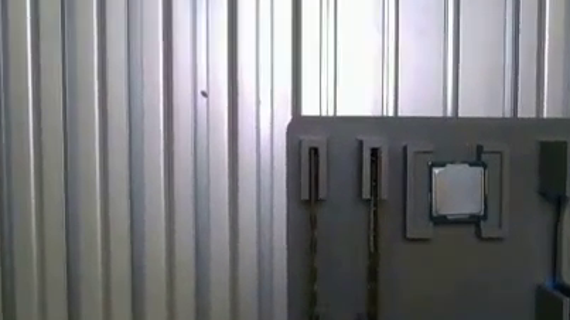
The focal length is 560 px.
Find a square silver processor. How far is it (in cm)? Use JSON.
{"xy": [457, 183], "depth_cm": 34.0}
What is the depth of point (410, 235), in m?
0.343
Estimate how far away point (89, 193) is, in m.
0.345
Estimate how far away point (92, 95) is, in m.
0.342
